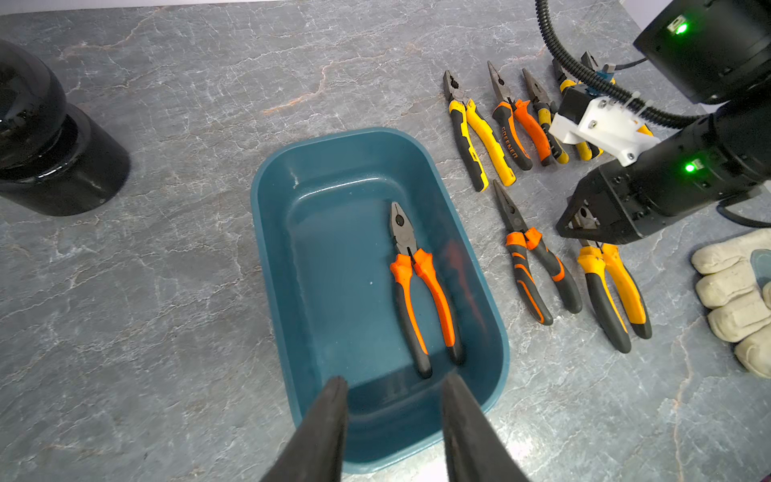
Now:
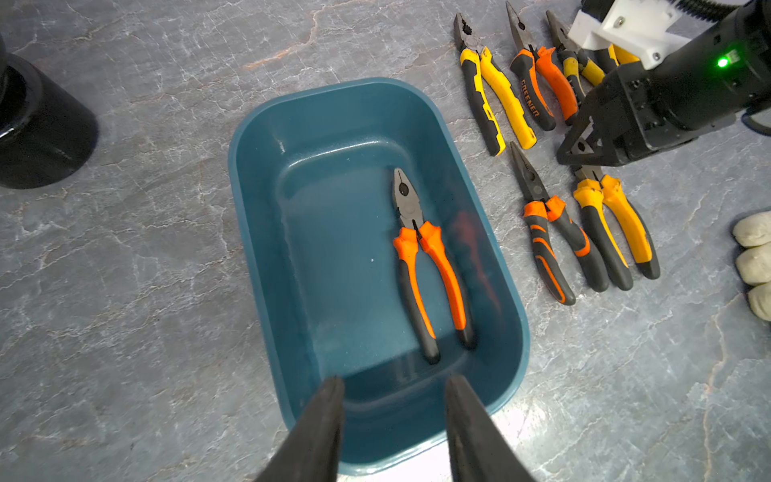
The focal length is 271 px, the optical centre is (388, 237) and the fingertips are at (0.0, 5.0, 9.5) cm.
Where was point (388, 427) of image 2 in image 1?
[386, 434]
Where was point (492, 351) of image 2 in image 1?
[478, 366]
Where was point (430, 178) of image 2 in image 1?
[423, 210]
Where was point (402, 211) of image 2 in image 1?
[398, 239]
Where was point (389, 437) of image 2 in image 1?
[386, 441]
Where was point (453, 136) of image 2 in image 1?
[443, 174]
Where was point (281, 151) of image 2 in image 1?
[293, 186]
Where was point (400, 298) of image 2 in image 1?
[396, 317]
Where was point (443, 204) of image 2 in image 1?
[434, 234]
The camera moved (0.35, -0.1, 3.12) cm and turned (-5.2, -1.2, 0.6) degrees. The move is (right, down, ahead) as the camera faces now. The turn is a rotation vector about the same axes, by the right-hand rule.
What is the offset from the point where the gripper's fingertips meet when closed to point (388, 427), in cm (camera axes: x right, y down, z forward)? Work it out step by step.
Match in image 1: (386, 434)
Lens distortion: small
With the camera's turn undone = (386, 434) rotated by (5.2, 1.2, -0.6) degrees = (393, 399)
Disparity in y = 399 - 427 = -28 px
Pixels from centre = 399 - 237 = 162 px
Depth = (focal length * move down - pixels from centre * move ahead) / disparity = (271 * (-0.1) - 162 * 3.12) / (-28) = (-27.1 - 505.44) / (-28) = -532.54 / (-28) = 19.0 cm
Right of the camera ≈ 0.0 cm
Down from the camera ≈ 12.5 cm
From the fingertips = (right, down, depth) - fingertips = (0.0, 12.5, 19.0) - (0.0, 5.0, 9.5) = (0.0, 7.5, 9.5) cm
Between the fingers? no
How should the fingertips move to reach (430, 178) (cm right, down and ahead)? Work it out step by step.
Match in image 1: (423, 210)
Lens distortion: small
With the camera's turn undone = (423, 210) rotated by (5.2, 1.2, -0.6) degrees = (429, 184)
Disparity in y = 184 - 178 = 6 px, too small to triangulate
Estimated depth ≈ 25.4 cm
Right of the camera ≈ 3.9 cm
Down from the camera ≈ -5.2 cm
From the fingertips = (right, down, depth) - fingertips = (3.9, -5.2, 25.4) - (0.0, 5.0, 9.5) = (3.9, -10.2, 15.9) cm
Between the fingers? no
